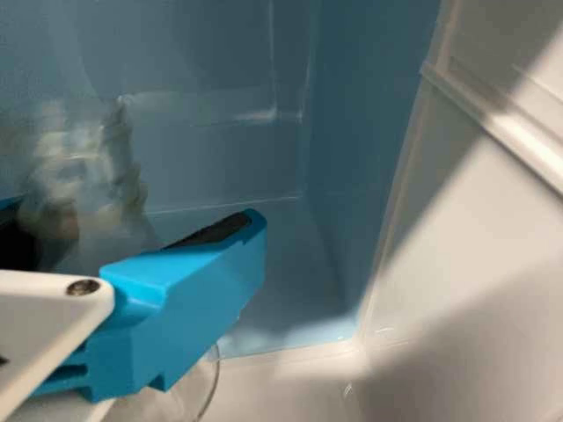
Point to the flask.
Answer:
(84, 188)

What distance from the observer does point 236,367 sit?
21.3 cm
